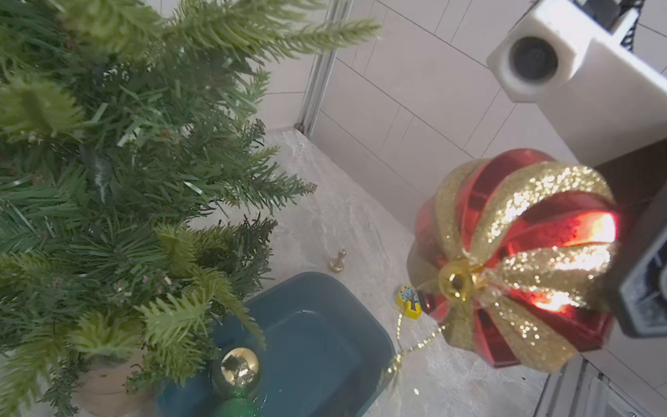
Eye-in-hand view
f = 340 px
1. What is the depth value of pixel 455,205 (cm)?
11.2 cm
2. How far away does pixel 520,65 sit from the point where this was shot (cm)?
15.9 cm
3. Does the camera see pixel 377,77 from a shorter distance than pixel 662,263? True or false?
False
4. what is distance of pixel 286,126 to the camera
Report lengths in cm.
83.1 cm
